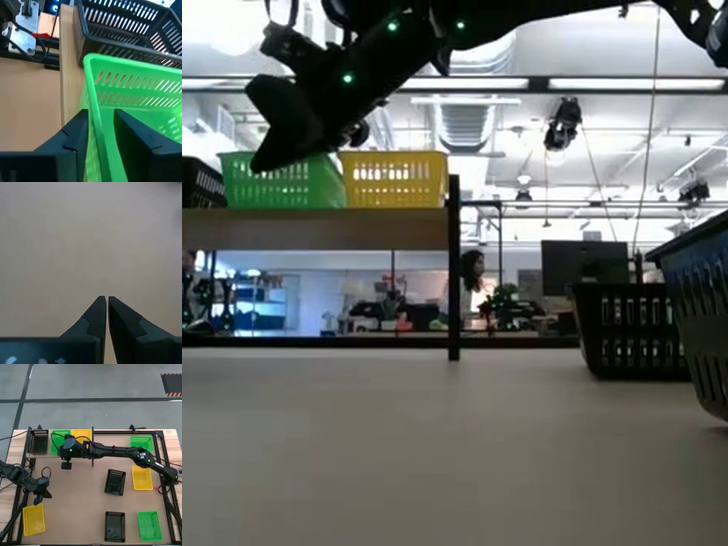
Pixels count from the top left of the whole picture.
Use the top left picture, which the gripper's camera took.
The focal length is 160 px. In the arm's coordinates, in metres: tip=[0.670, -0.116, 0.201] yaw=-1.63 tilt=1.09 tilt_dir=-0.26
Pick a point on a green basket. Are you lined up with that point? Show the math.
Green basket: at (156, 101)
Spot straight below the gripper: (51, 179)
Offset right in the image ≈ 0.094 m
Offset up in the image ≈ 0.066 m
Image right, in the arm's axes = (cos(yaw), sin(yaw)) = (cos(-1.63), sin(-1.63)) = (-0.059, -0.998)
Image up, in the arm's axes = (-sin(yaw), cos(yaw)) = (0.998, -0.059)
Move = offset right * image right + offset up * image up = 0.094 * (-0.059, -0.998) + 0.066 * (0.998, -0.059) = (0.060, -0.098) m
Target = tip + move = (0.670, -0.116) + (0.060, -0.098) = (0.730, -0.214) m
Length of the move = sqrt(0.060^2 + (-0.098)^2) = 0.115 m
Lined up (within 0.02 m)? 0.115 >= 0.02, so no
